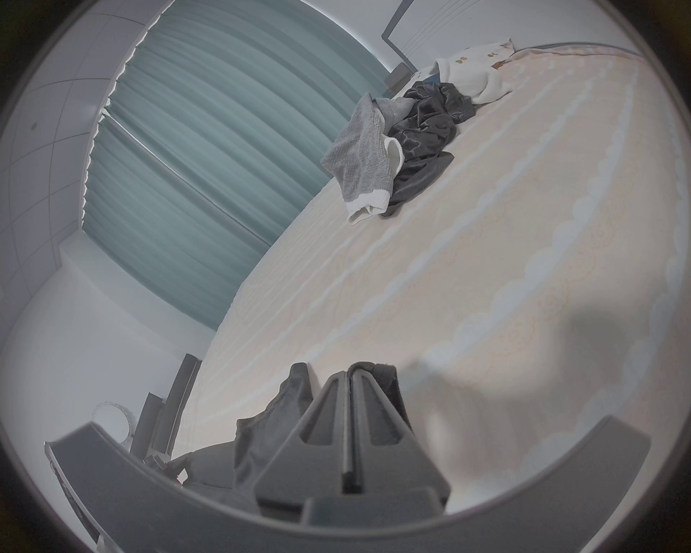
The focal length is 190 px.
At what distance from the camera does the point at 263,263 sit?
1.03m

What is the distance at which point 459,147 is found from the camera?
0.21 metres

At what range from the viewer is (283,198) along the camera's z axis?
1404 mm

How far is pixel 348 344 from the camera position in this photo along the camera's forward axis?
0.17m

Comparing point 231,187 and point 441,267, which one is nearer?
point 441,267

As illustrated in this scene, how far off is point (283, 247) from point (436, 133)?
2.293 feet

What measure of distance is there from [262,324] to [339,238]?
10.08 inches

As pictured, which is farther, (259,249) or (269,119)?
(259,249)

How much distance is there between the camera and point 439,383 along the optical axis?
91 millimetres

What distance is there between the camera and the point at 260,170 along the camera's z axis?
1256 mm

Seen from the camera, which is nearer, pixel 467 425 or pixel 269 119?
pixel 467 425

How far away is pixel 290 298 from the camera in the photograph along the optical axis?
346 mm

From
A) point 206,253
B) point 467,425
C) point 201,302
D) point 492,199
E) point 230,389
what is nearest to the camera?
point 467,425

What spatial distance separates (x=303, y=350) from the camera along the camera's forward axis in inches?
8.45

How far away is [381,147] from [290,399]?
310mm

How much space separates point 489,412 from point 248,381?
345 millimetres

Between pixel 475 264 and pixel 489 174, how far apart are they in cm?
11.4

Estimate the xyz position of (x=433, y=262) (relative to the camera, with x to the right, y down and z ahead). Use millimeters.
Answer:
(73, -12, 147)

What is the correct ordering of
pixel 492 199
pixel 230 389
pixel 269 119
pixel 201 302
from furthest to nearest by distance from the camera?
pixel 201 302 → pixel 269 119 → pixel 230 389 → pixel 492 199

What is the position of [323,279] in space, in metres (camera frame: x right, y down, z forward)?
(-0.033, 0.005, 0.285)

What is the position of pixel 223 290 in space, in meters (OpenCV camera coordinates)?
(-1.348, 0.152, 1.851)

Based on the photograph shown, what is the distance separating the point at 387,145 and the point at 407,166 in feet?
0.13

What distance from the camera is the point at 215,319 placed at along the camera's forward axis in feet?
6.84
